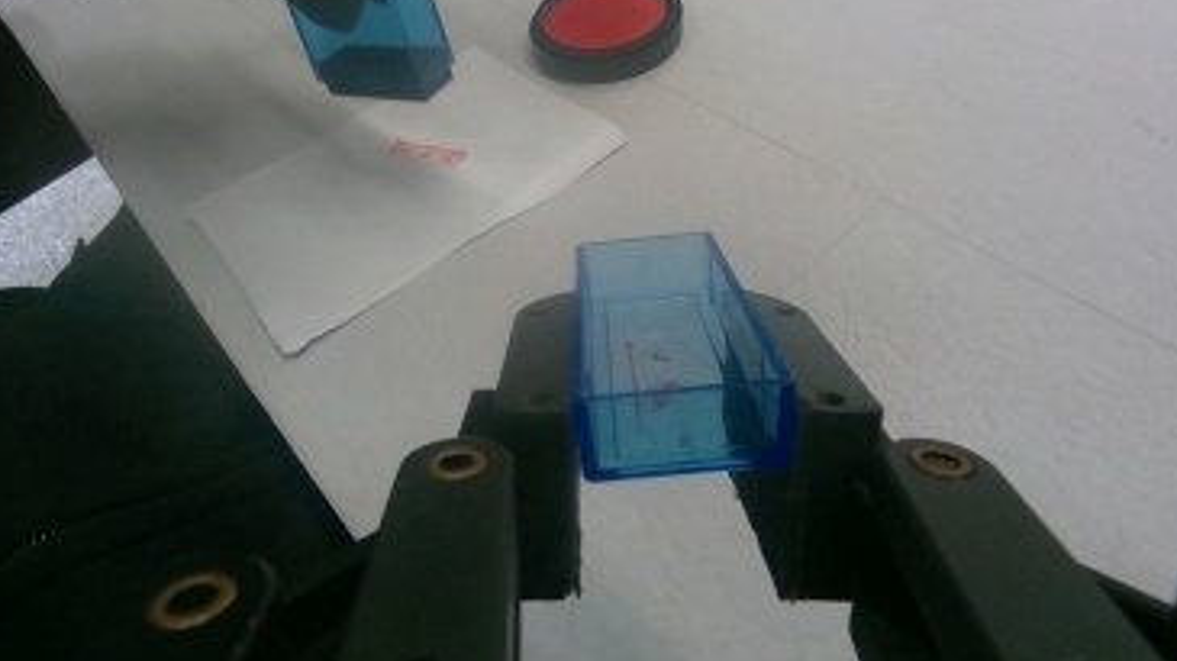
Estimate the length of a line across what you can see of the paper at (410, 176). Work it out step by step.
True span ≈ 14.6 cm
Opposite edges: (240, 281), (546, 94)
Span in the image = √((546 - 240)² + (281 - 94)²) = 359 px
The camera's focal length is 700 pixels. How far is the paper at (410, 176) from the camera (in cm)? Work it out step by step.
Distance from the camera = focal length × true span / span in the image = 700 × 14.6 / 359 = 28.5 cm
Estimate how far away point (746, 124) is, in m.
0.28
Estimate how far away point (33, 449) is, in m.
0.23
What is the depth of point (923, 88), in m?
0.27
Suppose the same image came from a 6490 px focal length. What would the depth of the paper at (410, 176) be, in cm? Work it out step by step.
Distance from the camera = focal length × true span / span in the image = 6490 × 14.6 / 359 = 263.9 cm
